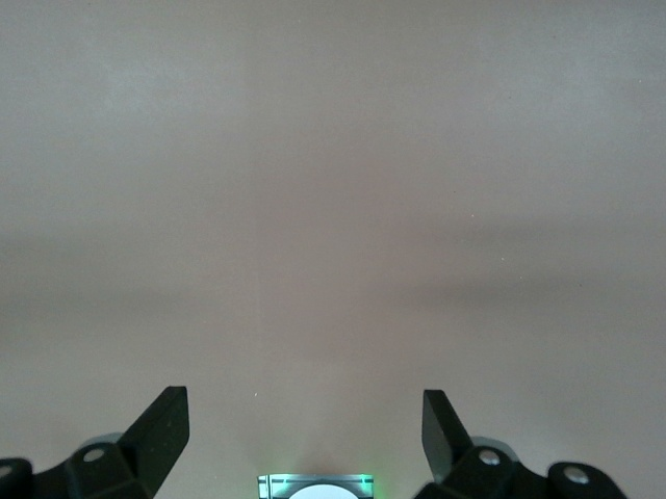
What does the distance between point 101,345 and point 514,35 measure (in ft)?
2.353

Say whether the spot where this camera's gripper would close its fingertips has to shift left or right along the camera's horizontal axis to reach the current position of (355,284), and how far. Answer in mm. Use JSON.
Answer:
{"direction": "right", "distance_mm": 39}

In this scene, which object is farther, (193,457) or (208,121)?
(193,457)

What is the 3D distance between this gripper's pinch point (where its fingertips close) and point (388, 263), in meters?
0.420

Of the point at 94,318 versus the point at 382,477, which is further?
the point at 382,477

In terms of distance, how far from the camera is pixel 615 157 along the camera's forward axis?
53.3cm

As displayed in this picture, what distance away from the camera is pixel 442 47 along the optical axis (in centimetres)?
49.8

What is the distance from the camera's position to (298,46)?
498mm

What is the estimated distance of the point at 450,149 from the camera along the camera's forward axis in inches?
20.91

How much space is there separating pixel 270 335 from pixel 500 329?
1.126ft

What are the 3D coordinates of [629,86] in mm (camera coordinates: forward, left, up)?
(510, -375, 210)

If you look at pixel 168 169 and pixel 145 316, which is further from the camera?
pixel 145 316

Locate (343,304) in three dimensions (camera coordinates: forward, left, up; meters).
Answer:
(0.589, -0.012, -0.077)

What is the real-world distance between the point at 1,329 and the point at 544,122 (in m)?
0.828

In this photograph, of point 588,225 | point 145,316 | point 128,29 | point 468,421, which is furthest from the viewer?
point 468,421

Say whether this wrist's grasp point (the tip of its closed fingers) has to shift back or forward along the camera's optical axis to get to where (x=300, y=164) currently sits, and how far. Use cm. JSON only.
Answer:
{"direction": "forward", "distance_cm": 37.2}

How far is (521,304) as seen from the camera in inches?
23.16

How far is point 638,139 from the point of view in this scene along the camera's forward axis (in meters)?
0.526

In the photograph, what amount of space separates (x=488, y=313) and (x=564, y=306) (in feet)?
0.367

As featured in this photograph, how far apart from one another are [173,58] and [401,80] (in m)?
0.288

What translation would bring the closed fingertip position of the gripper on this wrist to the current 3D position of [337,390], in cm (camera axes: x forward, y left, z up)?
(46.3, -1.4, -15.8)

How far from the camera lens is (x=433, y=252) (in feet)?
1.863

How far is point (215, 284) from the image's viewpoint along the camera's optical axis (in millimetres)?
581

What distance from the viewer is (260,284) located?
1.906 feet

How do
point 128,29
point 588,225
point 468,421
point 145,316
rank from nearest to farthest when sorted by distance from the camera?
1. point 128,29
2. point 588,225
3. point 145,316
4. point 468,421

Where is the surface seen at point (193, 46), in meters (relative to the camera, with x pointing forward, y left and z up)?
(0.497, 0.177, 0.255)

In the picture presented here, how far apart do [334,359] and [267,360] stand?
10.2cm
